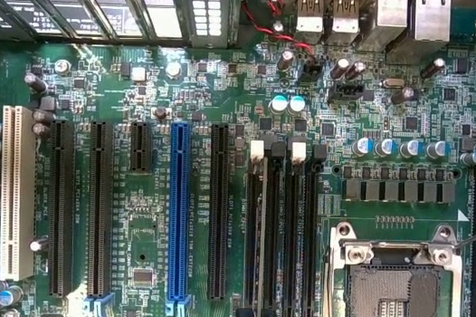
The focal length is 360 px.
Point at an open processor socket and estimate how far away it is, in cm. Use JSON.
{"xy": [391, 302], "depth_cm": 19.2}
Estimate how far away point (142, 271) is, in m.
0.19
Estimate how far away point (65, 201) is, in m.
0.18
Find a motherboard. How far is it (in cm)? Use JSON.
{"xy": [148, 263], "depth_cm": 19.0}
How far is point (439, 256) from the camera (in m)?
0.19
